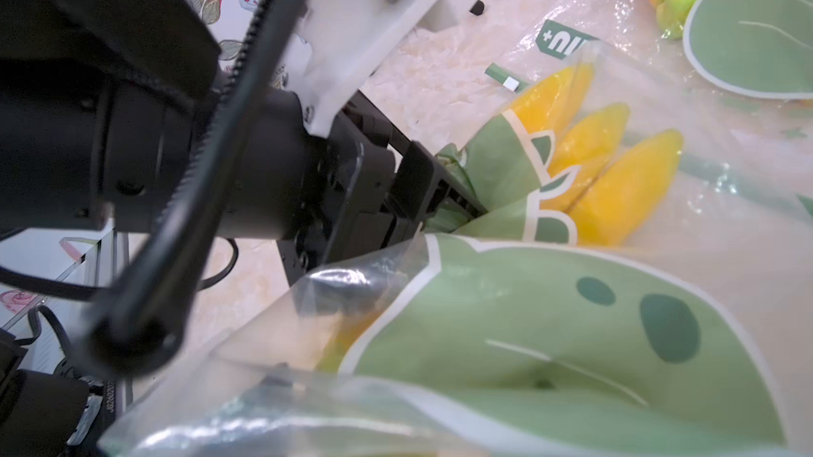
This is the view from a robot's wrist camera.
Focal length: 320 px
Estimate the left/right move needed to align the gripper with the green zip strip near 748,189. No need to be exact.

200 mm to the right

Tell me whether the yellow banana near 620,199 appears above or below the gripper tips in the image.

above

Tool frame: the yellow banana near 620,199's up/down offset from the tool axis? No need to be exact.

20 mm up

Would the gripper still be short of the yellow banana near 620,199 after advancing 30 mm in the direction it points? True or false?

true

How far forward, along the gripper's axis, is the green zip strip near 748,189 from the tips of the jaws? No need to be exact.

113 mm

